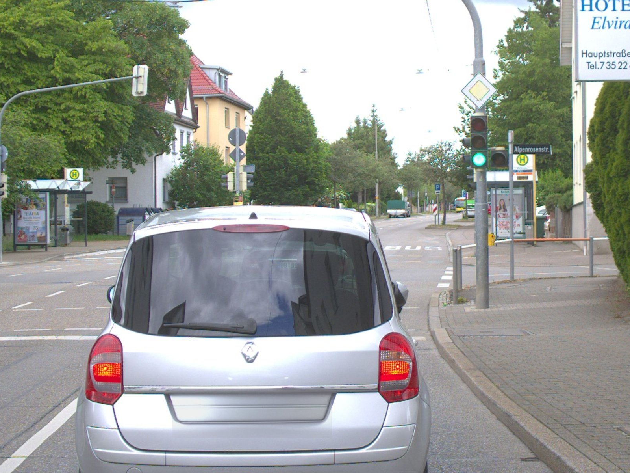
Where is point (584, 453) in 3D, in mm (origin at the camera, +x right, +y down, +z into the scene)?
(1633, 1304, 8192)

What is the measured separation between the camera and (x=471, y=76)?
2112 centimetres

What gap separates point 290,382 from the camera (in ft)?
19.2

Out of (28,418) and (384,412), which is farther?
(28,418)

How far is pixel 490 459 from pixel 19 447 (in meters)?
3.09

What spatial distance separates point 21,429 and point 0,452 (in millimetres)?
936

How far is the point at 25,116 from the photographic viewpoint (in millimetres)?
52556

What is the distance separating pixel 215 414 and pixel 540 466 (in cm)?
316

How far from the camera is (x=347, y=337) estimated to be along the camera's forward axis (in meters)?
5.99

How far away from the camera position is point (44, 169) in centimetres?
6110

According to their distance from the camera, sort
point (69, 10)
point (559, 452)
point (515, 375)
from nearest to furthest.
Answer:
1. point (559, 452)
2. point (515, 375)
3. point (69, 10)

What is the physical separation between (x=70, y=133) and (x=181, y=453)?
151ft

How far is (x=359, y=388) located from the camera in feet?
19.2

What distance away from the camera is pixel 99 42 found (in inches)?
2492

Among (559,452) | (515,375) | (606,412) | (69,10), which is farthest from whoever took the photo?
(69,10)

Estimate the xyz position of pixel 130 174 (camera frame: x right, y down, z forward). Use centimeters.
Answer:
(-1072, -356, 7849)

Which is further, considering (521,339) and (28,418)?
(521,339)

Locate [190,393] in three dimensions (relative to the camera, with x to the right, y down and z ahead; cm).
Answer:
(-54, 67, 583)

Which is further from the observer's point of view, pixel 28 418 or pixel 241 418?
pixel 28 418

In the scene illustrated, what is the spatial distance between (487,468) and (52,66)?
56.3 m

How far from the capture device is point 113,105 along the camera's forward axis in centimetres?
6168

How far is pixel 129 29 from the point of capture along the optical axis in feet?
219

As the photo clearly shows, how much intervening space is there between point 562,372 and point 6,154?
39077 millimetres
